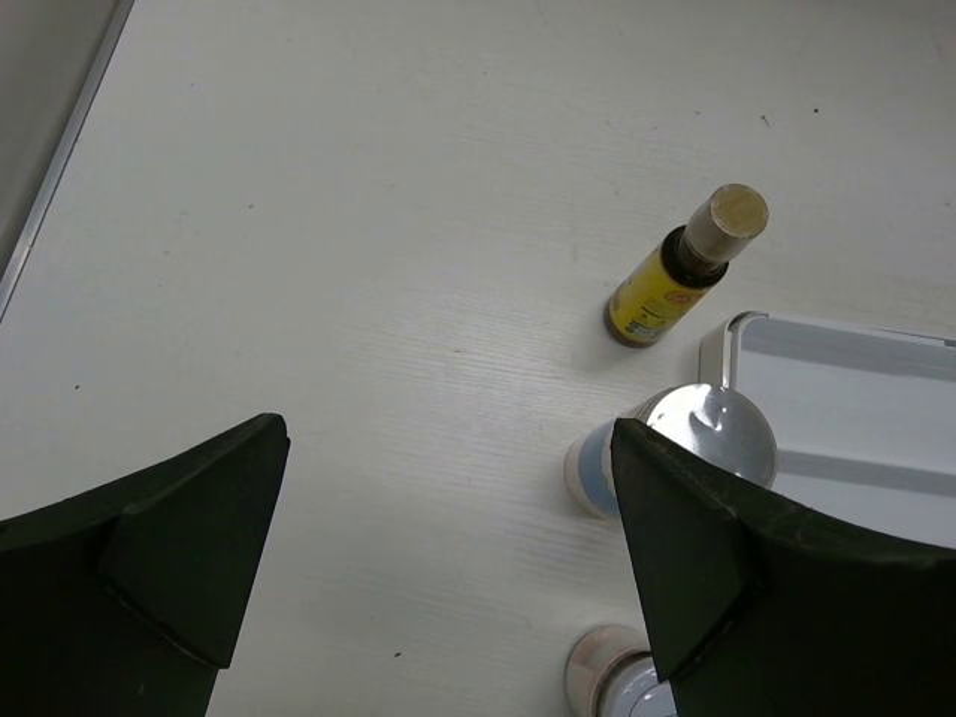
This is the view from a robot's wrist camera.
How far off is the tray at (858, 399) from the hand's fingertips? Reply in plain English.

Something like 0.363 m.

